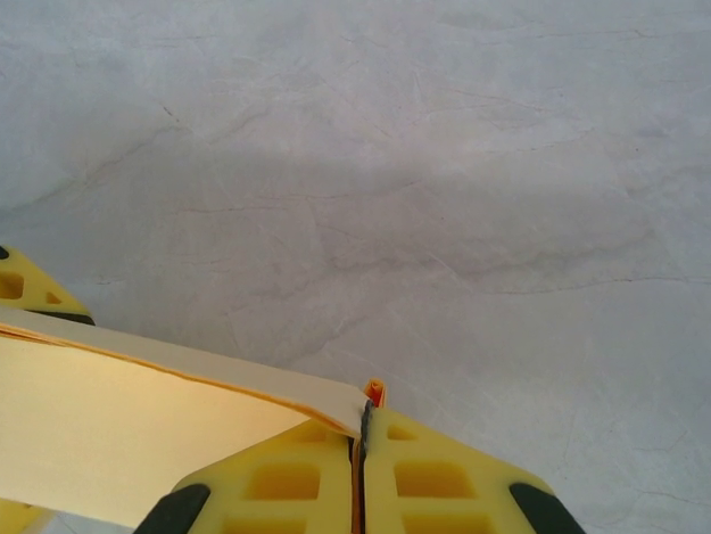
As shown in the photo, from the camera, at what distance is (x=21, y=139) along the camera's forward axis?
301 mm

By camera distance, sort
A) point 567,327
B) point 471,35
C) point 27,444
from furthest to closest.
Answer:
point 471,35 → point 567,327 → point 27,444

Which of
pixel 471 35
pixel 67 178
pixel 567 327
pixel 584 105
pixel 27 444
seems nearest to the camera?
pixel 27 444

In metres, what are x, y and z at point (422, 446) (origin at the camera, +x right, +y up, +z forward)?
(0.011, -0.029, 0.073)

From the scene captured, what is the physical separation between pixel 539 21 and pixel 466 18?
40mm

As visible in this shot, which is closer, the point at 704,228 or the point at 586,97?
the point at 704,228

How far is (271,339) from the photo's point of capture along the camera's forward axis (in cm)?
22.6

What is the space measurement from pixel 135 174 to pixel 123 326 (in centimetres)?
9.5

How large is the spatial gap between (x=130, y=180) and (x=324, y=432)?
249 millimetres

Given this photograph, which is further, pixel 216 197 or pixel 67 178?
pixel 67 178

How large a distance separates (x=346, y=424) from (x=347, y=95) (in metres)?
0.222

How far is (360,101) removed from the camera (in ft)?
0.848

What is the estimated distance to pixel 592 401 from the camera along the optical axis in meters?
0.191

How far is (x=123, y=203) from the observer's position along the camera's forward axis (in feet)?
0.880

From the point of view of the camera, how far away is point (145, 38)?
0.307m

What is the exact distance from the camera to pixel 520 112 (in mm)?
237

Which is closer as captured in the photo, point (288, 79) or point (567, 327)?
point (567, 327)

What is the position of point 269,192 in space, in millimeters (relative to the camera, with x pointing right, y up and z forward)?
(-49, 42, 251)

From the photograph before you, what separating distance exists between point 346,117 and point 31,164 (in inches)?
8.43

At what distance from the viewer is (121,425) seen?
0.129 meters

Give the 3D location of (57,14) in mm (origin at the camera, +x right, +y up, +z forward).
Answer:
(-225, 190, 332)

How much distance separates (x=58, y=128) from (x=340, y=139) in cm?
19.9

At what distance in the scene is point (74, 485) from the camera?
128 millimetres
